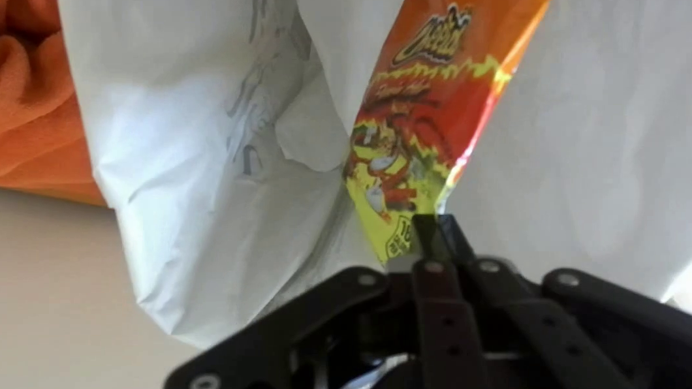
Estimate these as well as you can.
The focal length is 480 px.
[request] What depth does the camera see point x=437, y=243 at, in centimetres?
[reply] ~14.4 cm.
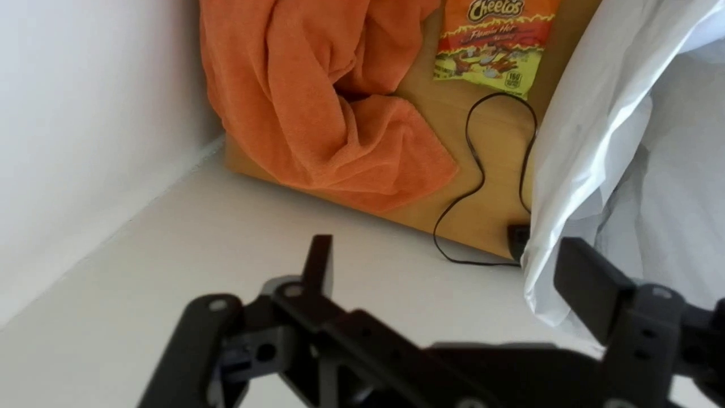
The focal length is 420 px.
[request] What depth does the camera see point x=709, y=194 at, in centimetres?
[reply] ~37.3 cm.
